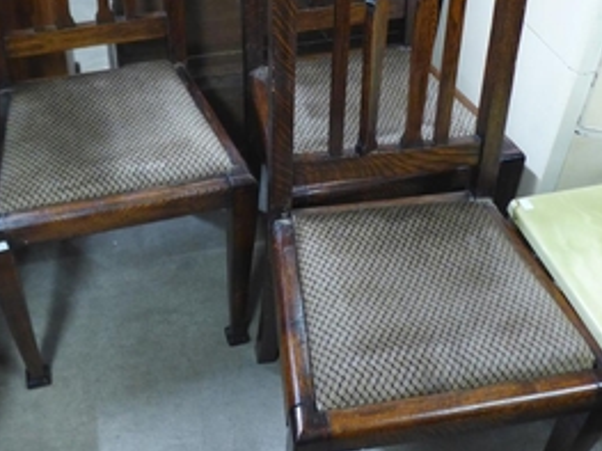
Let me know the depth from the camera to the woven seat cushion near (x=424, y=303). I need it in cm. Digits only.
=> 116.6
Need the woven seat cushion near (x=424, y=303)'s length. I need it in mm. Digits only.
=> 378
